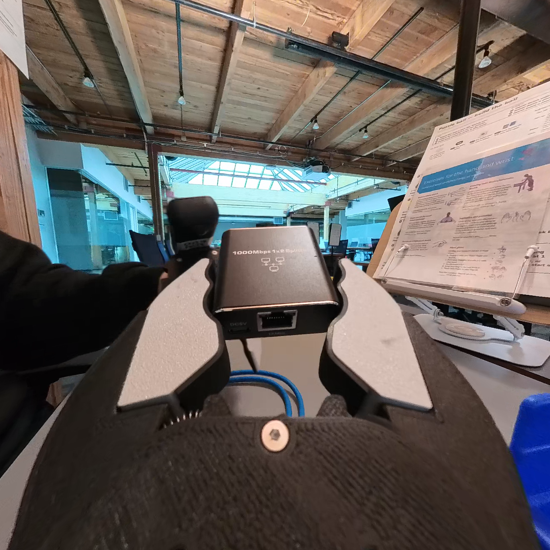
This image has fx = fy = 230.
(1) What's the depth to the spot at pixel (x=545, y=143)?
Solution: about 370 mm
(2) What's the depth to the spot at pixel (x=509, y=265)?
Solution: about 338 mm
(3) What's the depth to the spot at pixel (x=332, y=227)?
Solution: about 3392 mm
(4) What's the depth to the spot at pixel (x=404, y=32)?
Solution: about 2805 mm
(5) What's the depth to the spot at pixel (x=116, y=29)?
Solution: about 2428 mm
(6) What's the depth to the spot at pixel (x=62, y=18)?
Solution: about 2591 mm
